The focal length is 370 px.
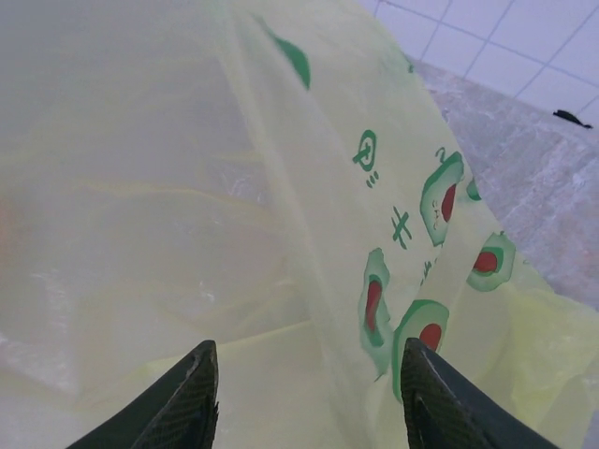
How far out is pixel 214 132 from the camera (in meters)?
0.352

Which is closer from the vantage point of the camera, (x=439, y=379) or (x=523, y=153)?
(x=439, y=379)

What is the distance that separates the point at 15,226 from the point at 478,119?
463mm

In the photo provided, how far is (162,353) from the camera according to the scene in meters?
0.247

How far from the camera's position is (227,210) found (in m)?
0.305

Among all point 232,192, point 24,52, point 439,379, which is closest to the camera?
point 439,379

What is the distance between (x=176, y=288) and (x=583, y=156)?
1.478ft

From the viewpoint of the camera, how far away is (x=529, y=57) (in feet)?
1.394

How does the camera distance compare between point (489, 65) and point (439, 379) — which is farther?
point (489, 65)

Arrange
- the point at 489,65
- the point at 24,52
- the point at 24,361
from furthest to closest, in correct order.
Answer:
the point at 489,65 → the point at 24,52 → the point at 24,361

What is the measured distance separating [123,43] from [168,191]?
0.684 ft

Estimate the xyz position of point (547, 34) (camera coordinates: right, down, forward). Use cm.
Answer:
(27.0, -21.1, 40.0)

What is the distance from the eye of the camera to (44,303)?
0.847 feet

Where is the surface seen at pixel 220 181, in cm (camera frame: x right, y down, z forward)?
(-7.2, -3.9, 32.2)

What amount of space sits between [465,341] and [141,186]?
290mm

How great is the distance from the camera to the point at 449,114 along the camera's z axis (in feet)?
1.358

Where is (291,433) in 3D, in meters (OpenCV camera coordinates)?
(-0.008, 0.138, 0.240)

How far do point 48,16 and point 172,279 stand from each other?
361mm

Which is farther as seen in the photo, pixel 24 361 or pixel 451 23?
pixel 451 23

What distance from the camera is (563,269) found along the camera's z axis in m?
0.331

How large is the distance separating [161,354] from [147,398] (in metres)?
0.201

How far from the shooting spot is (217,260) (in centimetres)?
28.6

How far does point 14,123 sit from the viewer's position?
33.2 cm
